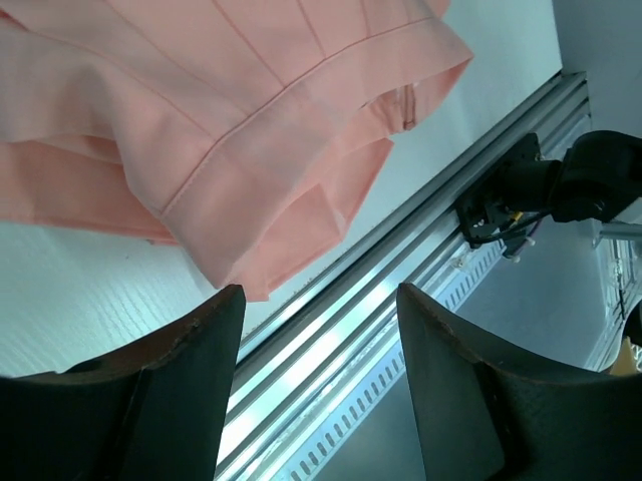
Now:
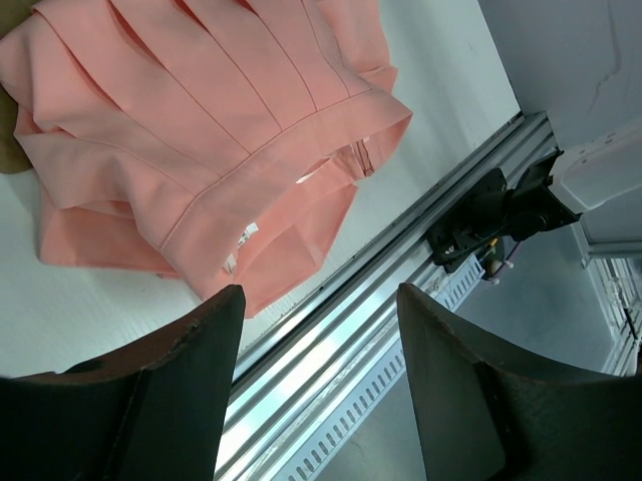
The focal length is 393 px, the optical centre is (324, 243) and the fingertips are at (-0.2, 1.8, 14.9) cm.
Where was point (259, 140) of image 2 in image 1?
[296, 68]
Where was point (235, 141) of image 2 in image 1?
[265, 66]
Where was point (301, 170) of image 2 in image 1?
[345, 116]
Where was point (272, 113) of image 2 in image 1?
[314, 31]
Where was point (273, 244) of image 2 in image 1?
[292, 207]
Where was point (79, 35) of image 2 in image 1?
out of view
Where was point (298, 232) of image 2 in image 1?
[323, 194]
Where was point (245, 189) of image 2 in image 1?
[279, 136]
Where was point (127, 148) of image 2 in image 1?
[114, 58]
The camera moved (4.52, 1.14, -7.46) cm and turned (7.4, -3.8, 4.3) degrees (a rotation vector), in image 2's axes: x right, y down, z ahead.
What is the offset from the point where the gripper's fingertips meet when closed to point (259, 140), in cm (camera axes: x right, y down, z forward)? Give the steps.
Match in image 1: (296, 68)
Lens distortion: small
Without the rotation = (296, 68) rotated by (-7.4, 3.8, -4.3) degrees = (312, 128)
Disparity in x = 312 - 259 = 53 px
Pixels from centre = 312 - 324 = -12 px
Depth = (focal length · move right - pixels from centre · move ahead) / disparity = (393 · 4.52 - (-12) · (-7.46)) / 53 = (1776.36 - 89.52) / 53 = 1686.84 / 53 = 31.8 cm
Right of the camera = (x - centre x) · depth / focal length = (259 - 324) · 31.8 / 393 = -5.3 cm
Down from the camera = (y - centre y) · depth / focal length = (140 - 243) · 31.8 / 393 = -8.3 cm
From the fingertips = (right, down, depth) - fingertips = (-5.3, -8.3, 31.8) - (-0.2, 1.8, 14.9) = (-5.1, -10.1, 16.9) cm
Would the fingertips close on that exact spot? no
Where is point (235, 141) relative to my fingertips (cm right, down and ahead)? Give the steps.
Match in image 1: (265, 66)
Lens distortion: small
Without the rotation = (265, 66) rotated by (-7.4, 3.8, -4.3) degrees = (283, 129)
Disparity in x = 283 - 235 = 48 px
Pixels from centre = 283 - 324 = -41 px
Depth = (focal length · move right - pixels from centre · move ahead) / disparity = (393 · 4.52 - (-41) · (-7.46)) / 48 = (1776.36 - 305.86) / 48 = 1470.5 / 48 = 30.6 cm
Right of the camera = (x - centre x) · depth / focal length = (235 - 324) · 30.6 / 393 = -6.9 cm
Down from the camera = (y - centre y) · depth / focal length = (141 - 243) · 30.6 / 393 = -7.9 cm
From the fingertips = (right, down, depth) - fingertips = (-6.9, -7.9, 30.6) - (-0.2, 1.8, 14.9) = (-6.7, -9.7, 15.7) cm
Would the fingertips close on that exact spot? no
